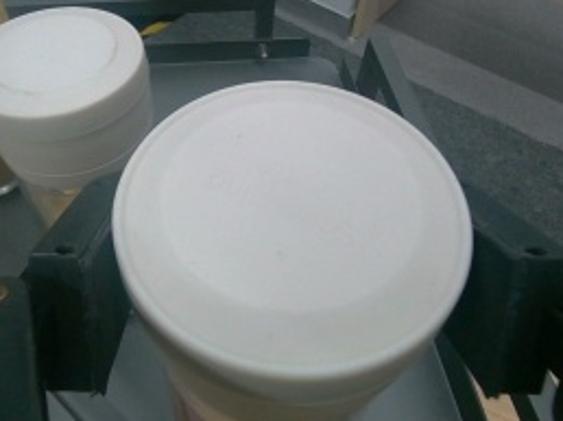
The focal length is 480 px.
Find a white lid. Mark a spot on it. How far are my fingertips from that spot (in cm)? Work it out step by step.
Where the fingertips would meet: at (269, 198), depth ≈ 11.2 cm
White lid: at (293, 230), depth ≈ 6.9 cm
Forward = object depth - fingertip depth = 6.9 - 11.2 = -4.3 cm
Right of the fingertips ≈ 0.0 cm
Down from the fingertips ≈ 0.2 cm
Distance = √(forward² + right² + down²) = √((-4.3)² + 0.0² + 0.2²) = 4.3 cm
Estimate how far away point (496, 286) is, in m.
0.073
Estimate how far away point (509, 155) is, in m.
1.356
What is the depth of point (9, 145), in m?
0.132
